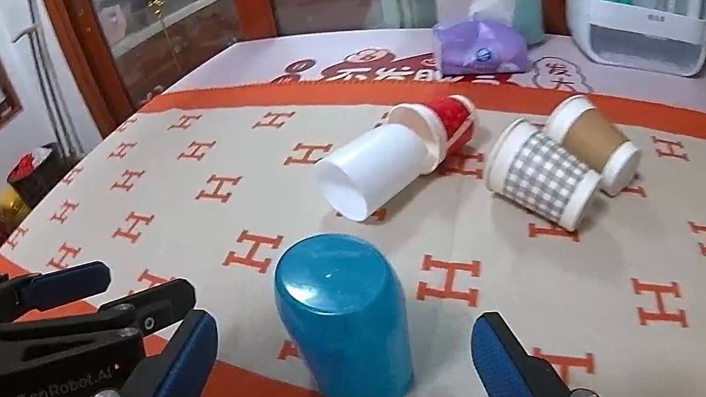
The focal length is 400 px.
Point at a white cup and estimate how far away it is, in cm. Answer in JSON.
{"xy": [367, 171], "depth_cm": 34.0}
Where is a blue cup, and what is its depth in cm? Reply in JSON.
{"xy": [339, 291], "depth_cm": 18.3}
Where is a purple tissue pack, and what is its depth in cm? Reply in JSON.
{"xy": [476, 47], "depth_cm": 54.0}
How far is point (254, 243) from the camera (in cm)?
37.1
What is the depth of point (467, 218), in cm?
34.7
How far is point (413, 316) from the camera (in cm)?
28.4
